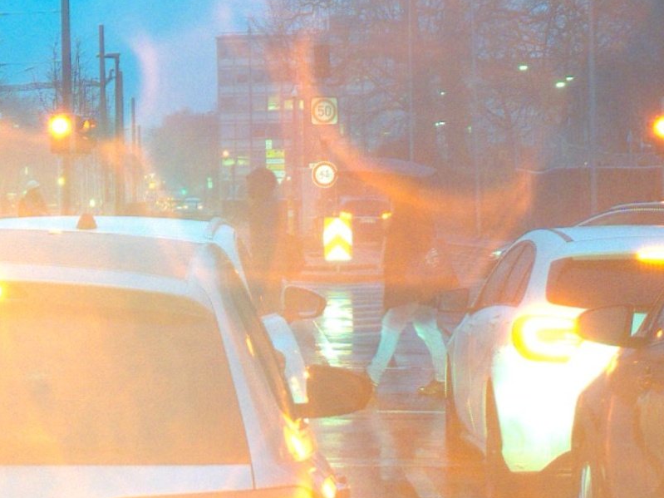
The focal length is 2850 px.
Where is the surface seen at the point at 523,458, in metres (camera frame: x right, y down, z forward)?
(0.93, 1.01, 13.85)

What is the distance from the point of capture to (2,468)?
17.0 ft

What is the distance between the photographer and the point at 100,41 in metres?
31.7

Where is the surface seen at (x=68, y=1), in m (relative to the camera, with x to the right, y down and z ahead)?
(-2.94, -2.75, 31.71)

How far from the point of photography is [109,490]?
203 inches

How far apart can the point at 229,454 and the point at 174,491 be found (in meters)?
0.13

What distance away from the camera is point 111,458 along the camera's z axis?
203 inches

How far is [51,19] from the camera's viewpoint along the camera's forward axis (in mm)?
31718

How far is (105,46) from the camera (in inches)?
1253

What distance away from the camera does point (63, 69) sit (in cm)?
3175

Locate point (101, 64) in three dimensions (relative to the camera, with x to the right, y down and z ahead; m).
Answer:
(-2.57, -2.04, 31.72)

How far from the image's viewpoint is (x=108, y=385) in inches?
204

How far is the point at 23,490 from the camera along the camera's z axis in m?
5.14
